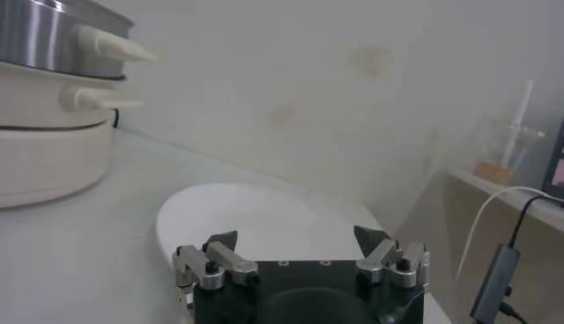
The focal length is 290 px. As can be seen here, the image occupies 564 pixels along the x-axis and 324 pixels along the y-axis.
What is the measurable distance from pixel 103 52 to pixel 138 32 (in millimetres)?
407

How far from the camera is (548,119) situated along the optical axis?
707 mm

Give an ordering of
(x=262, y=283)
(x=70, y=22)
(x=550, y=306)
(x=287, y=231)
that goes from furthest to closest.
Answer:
1. (x=550, y=306)
2. (x=287, y=231)
3. (x=70, y=22)
4. (x=262, y=283)

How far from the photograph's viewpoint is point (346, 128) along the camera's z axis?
2.272 feet

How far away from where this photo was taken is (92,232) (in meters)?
0.309

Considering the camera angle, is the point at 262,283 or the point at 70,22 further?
the point at 70,22

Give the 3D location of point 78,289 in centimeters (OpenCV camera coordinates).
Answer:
(-17.0, 10.1, 23.7)

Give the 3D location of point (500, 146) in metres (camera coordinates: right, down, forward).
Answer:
(0.475, -0.046, 0.633)

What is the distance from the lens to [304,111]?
0.678 meters

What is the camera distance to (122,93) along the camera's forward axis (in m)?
0.346

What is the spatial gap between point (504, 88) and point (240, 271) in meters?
0.804

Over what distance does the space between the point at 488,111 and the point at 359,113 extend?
317 millimetres

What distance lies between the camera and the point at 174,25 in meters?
0.625

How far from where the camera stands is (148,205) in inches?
15.62

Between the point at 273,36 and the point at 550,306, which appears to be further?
the point at 550,306

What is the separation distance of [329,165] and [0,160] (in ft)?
1.908

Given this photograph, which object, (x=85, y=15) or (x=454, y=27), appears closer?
(x=85, y=15)

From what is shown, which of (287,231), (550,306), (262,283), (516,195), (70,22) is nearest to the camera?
(262,283)

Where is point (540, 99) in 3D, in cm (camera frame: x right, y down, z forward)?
(62.0, -16.5, 69.5)

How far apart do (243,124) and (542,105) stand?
724 millimetres

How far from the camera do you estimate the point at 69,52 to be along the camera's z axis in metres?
0.279

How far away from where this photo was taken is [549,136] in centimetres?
71.8

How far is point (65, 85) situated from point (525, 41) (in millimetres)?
882
